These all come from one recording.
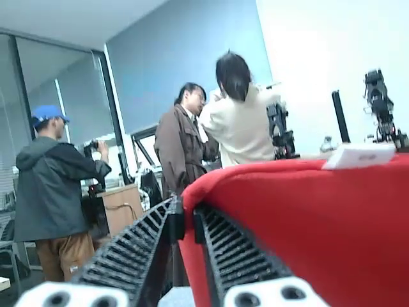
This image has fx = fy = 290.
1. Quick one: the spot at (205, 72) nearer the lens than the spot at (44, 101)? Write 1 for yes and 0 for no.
1
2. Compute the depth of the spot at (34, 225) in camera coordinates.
About 1.5 m
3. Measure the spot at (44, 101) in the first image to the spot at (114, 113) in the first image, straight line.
About 0.7 m
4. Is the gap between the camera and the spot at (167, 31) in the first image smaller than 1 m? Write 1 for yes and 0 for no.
0
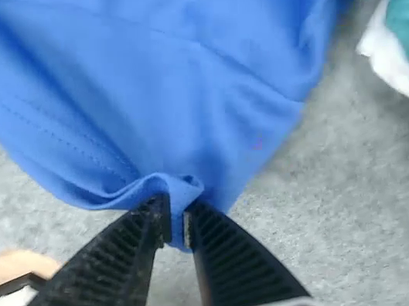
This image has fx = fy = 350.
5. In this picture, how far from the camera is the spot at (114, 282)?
About 0.1 m
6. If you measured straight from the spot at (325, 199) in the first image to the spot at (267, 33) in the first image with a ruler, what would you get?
About 2.2 m
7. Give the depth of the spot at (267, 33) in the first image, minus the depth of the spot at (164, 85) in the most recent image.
1.9 m
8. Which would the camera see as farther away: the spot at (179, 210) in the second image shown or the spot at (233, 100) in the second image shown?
The spot at (233, 100) in the second image shown
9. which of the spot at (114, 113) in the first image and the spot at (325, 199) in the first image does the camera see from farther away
The spot at (114, 113) in the first image
